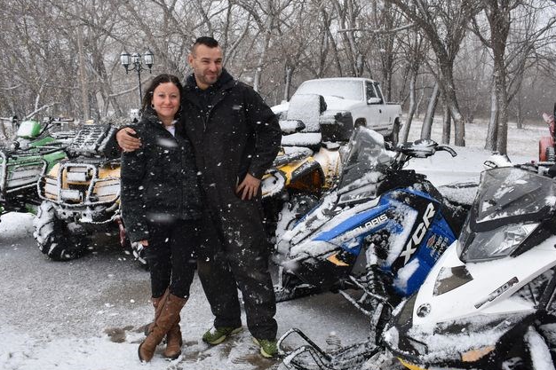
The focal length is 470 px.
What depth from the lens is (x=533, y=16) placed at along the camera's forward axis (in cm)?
1471

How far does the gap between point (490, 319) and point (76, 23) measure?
19379mm

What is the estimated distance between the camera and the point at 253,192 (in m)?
3.21

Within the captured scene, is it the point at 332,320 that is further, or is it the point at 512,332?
the point at 332,320

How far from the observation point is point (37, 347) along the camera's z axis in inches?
138

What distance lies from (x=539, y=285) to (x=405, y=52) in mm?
18792

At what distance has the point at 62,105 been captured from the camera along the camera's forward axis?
72.4ft

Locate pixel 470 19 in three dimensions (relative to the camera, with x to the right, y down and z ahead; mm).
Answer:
(5327, -4574, 13045)

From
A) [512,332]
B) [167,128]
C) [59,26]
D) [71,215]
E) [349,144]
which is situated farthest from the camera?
[59,26]

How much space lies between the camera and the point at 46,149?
629 cm

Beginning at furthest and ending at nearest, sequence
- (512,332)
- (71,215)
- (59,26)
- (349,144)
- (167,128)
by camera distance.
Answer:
(59,26), (71,215), (349,144), (167,128), (512,332)

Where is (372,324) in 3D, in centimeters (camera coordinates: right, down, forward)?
(60, 88, 297)

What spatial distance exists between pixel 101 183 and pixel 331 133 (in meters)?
2.90

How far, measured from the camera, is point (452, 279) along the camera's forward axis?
7.85 ft

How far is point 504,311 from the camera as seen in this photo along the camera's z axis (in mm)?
2136

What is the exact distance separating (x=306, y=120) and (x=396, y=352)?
4321mm

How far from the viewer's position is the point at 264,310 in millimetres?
3264

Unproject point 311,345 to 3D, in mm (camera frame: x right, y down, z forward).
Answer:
(206, 994, 2894)

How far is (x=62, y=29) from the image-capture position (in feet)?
57.9

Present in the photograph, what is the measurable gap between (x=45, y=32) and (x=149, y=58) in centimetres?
598

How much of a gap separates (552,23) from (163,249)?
14632mm

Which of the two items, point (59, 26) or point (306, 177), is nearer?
point (306, 177)

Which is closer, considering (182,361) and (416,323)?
(416,323)
